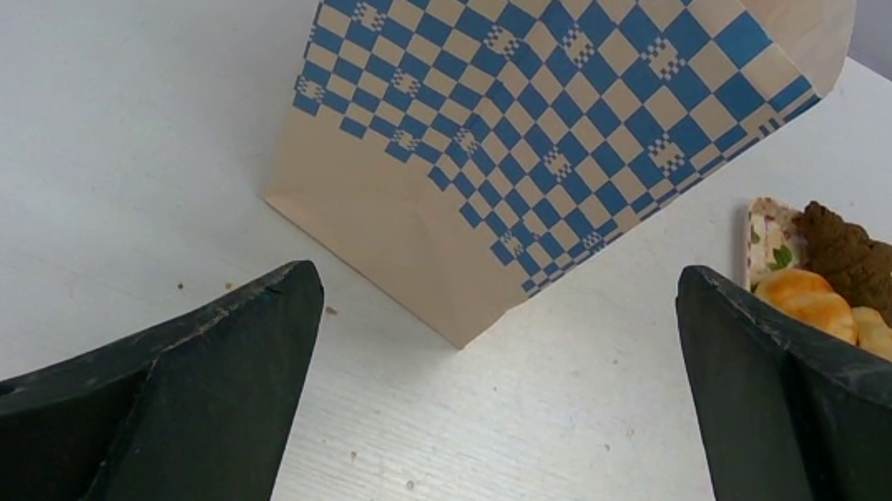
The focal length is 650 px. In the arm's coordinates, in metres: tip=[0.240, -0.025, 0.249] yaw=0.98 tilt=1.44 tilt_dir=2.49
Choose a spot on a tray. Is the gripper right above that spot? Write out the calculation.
Tray: pixel (764, 236)
Going straight down, the gripper lands at: (320, 455)
Error right in the image ≈ 0.328 m
Error up in the image ≈ 0.196 m
Image right, in the arm's axes = (cos(yaw), sin(yaw)) = (cos(0.98), sin(0.98)) = (0.557, 0.830)
Image up, in the arm's axes = (-sin(yaw), cos(yaw)) = (-0.830, 0.557)
Move = error right × image right + error up × image up = 0.328 × (0.557, 0.830) + 0.196 × (-0.830, 0.557) = (0.020, 0.381) m
New position = tip + move = (0.240, -0.025) + (0.020, 0.381) = (0.260, 0.356) m
Distance to move = √(0.020² + 0.381²) = 0.382 m
Lined up (within 0.02 m)? 0.382 ≥ 0.02, so no
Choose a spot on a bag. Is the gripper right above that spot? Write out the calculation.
Bag: pixel (548, 50)
Going straight down, the gripper lands at: (320, 455)
Error right in the image ≈ 0.027 m
Error up in the image ≈ 0.104 m
Image right, in the arm's axes = (cos(yaw), sin(yaw)) = (cos(0.98), sin(0.98)) = (0.557, 0.830)
Image up, in the arm's axes = (-sin(yaw), cos(yaw)) = (-0.830, 0.557)
Move = error right × image right + error up × image up = 0.027 × (0.557, 0.830) + 0.104 × (-0.830, 0.557) = (-0.071, 0.080) m
New position = tip + move = (0.240, -0.025) + (-0.071, 0.080) = (0.169, 0.055) m
Distance to move = √((-0.071)² + 0.080²) = 0.107 m
Lined up (within 0.02 m)? 0.107 ≥ 0.02, so no
